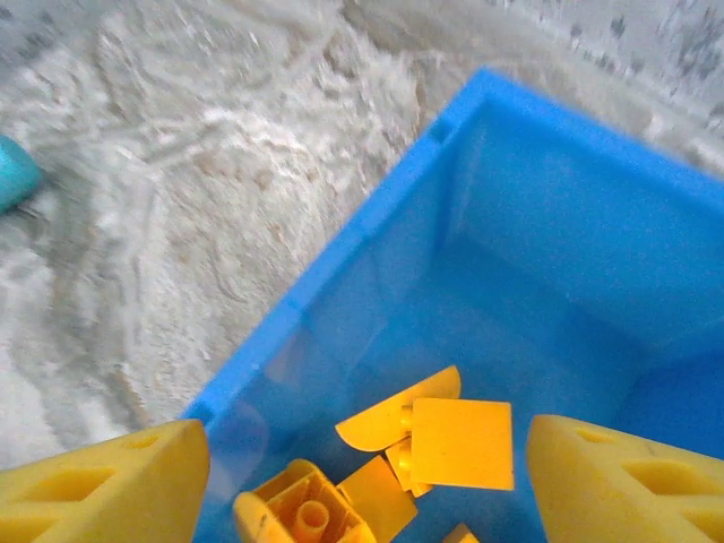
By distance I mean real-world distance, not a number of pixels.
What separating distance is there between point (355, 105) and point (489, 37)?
0.392ft

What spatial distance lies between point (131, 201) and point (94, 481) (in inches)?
10.86

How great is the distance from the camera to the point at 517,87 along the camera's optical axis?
176 millimetres

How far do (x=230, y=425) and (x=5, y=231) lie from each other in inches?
10.54

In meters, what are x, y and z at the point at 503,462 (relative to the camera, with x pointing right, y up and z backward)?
(0.056, -0.076, -0.176)

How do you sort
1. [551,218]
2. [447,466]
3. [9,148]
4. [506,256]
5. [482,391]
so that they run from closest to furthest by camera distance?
[447,466], [551,218], [482,391], [506,256], [9,148]

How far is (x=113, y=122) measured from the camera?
0.335 meters

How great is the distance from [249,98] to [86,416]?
24.1 centimetres

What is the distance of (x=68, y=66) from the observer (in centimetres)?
36.2

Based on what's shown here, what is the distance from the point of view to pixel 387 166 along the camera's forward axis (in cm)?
30.0

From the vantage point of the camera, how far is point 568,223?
0.208 m

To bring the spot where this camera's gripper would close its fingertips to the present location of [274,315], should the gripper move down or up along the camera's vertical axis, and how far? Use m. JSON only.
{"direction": "up", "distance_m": 0.020}

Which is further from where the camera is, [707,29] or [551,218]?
[707,29]

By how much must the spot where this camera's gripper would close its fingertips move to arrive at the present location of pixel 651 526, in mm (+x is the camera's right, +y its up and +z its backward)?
(36, 3, 38)

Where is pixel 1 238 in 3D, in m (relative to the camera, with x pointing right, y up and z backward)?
(-0.251, 0.023, -0.303)

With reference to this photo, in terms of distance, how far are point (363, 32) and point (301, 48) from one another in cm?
5.1

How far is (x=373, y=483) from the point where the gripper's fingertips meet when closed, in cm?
12.3

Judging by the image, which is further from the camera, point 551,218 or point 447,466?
point 551,218

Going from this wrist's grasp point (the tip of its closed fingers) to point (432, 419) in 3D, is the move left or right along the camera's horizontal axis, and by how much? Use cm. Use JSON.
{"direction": "right", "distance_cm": 2.8}

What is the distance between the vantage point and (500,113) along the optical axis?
182 millimetres

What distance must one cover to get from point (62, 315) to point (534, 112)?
292mm

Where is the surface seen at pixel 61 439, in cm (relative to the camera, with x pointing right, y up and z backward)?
(-17.1, -9.5, -24.8)

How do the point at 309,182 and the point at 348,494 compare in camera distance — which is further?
the point at 309,182

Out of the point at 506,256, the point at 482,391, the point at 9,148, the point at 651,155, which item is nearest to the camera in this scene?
the point at 651,155

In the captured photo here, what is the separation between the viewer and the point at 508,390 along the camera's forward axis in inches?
9.25

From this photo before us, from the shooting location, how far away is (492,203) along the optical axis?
0.235m

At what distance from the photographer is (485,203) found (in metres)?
0.239
